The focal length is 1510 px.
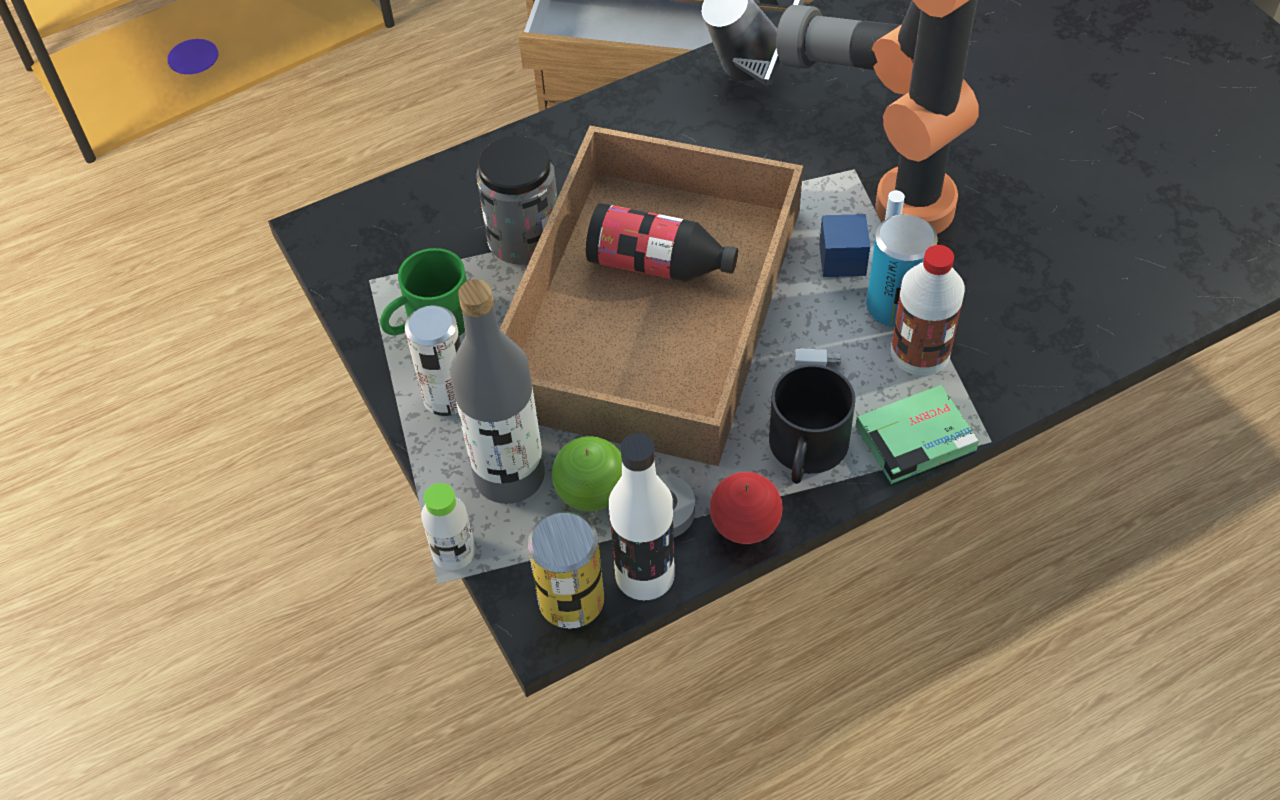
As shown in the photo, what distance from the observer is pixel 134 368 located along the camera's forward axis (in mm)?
2574

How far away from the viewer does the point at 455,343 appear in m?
1.561

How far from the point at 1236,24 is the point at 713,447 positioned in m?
0.976

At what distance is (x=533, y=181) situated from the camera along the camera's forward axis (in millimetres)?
1666

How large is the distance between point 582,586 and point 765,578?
0.912m

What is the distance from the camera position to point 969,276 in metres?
1.739

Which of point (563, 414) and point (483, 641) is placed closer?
point (563, 414)

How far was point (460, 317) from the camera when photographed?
1.690 metres

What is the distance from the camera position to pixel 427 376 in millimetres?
1584

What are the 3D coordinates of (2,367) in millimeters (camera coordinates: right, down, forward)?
(-1094, -56, 2585)

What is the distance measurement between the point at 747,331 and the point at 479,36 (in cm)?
163.8

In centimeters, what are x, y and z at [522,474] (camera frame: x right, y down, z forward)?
(-12.0, 7.6, 154.3)

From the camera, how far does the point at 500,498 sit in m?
1.571

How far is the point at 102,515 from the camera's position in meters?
2.404

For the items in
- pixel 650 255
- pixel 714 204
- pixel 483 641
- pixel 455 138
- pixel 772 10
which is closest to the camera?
pixel 650 255

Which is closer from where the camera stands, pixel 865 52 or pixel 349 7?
pixel 865 52

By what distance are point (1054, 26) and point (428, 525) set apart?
3.596ft

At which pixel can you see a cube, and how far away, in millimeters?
(844, 245), 1705 millimeters
